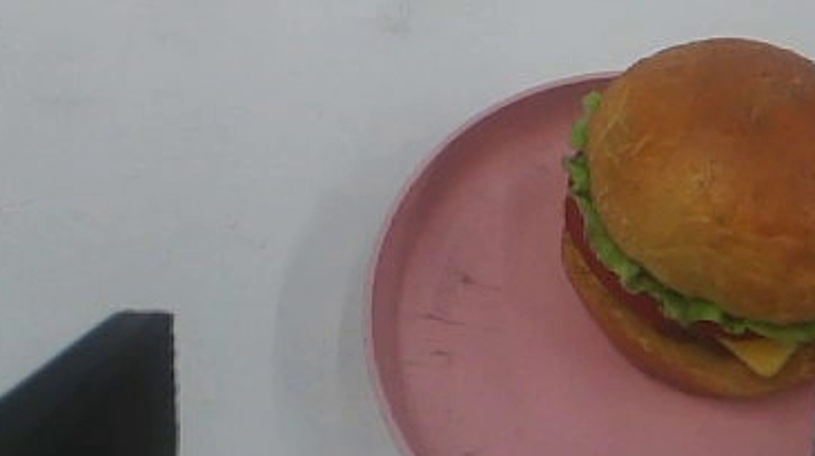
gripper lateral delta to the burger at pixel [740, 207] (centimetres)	right by 7.2
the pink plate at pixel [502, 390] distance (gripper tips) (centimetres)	26.7
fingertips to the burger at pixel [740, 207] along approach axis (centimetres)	18.4
